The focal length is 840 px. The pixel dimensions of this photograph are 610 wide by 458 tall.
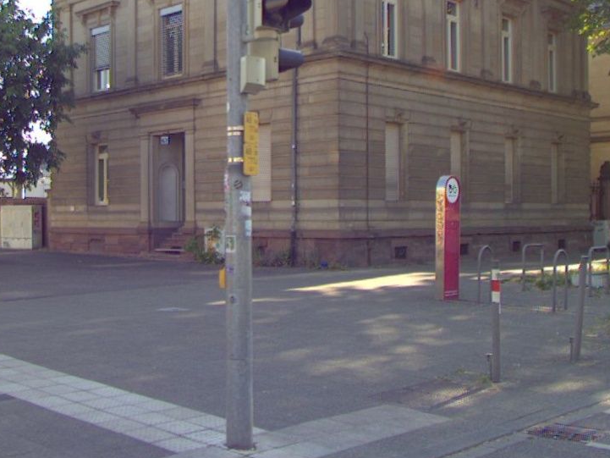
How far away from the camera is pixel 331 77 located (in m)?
22.2

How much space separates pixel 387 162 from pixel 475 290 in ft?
26.4

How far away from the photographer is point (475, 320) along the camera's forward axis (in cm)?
1229

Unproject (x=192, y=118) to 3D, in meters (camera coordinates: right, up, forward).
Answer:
(-3.38, 3.21, 25.19)

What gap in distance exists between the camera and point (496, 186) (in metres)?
28.6

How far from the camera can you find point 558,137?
32683mm

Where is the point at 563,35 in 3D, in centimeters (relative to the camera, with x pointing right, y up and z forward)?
(906, 674, 3286)

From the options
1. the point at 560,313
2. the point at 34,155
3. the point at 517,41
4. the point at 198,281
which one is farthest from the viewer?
the point at 517,41

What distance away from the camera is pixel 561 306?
14009 millimetres

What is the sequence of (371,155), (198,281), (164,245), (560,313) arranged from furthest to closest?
1. (164,245)
2. (371,155)
3. (198,281)
4. (560,313)

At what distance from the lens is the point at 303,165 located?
74.6 ft

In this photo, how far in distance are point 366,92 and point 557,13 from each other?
1241cm

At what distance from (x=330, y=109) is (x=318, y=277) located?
530 centimetres

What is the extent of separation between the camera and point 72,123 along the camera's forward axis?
29.1 meters

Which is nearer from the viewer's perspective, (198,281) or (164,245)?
(198,281)

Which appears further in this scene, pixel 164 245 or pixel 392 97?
pixel 164 245

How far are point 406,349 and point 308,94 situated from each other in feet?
45.2

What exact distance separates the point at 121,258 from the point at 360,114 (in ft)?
26.0

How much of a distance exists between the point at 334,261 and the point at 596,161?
23.9m

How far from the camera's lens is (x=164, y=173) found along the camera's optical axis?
89.8 feet

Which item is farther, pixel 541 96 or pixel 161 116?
pixel 541 96

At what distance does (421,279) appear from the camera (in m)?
18.2

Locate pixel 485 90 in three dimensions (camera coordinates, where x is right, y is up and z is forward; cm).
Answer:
(541, 418, 2782)
